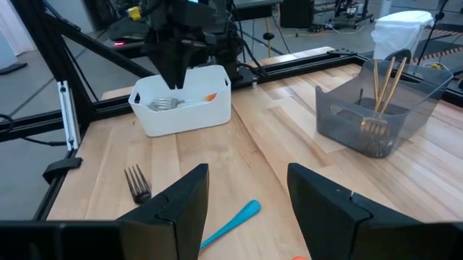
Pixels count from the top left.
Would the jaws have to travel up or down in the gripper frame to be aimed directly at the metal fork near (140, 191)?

down

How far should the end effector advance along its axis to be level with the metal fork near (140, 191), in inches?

7.7

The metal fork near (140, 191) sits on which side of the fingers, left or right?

left

